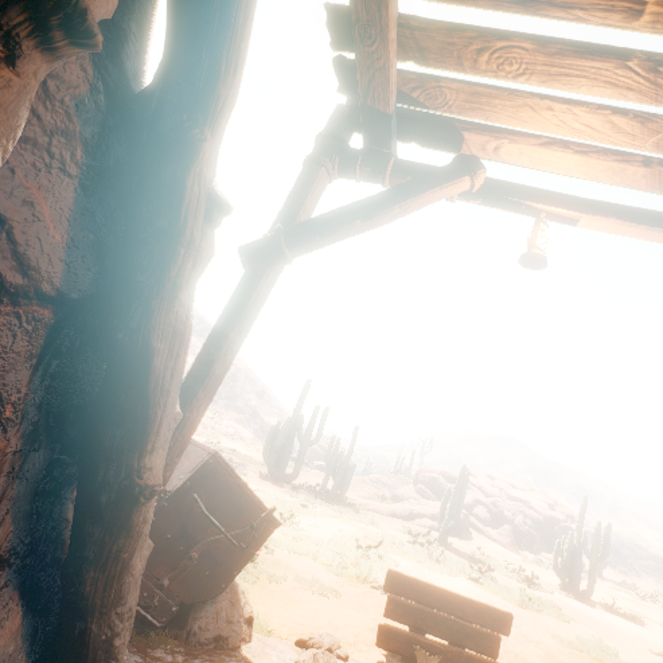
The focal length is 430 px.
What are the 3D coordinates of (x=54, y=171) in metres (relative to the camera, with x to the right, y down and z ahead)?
(-1.01, -0.59, 1.66)

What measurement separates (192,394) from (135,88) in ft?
6.86

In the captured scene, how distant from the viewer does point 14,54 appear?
1156 mm

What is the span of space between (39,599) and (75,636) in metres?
0.28

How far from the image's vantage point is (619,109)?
2911mm

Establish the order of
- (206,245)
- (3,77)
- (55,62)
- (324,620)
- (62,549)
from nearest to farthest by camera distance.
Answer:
(3,77) → (55,62) → (206,245) → (62,549) → (324,620)

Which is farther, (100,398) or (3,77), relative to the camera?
(100,398)

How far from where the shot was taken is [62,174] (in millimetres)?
1700

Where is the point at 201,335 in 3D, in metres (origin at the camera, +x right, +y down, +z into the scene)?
(-18.15, 0.55, 62.46)

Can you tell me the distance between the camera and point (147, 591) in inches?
134

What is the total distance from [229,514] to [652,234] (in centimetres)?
433

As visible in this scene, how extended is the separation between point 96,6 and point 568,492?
90039 millimetres

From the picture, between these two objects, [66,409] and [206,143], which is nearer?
[206,143]

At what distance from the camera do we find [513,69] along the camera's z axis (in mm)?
2904

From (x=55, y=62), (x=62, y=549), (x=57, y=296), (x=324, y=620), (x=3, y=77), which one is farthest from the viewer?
(x=324, y=620)

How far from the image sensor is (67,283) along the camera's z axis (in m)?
1.90

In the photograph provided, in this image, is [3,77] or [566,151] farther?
[566,151]

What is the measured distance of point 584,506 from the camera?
17.4m

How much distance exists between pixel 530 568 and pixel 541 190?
74.9ft

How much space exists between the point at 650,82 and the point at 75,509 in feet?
13.9

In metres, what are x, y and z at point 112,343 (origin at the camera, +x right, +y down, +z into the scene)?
(-0.99, 0.05, 2.04)

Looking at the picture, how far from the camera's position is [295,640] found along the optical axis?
15.5ft

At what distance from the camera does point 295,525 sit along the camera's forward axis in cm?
1211
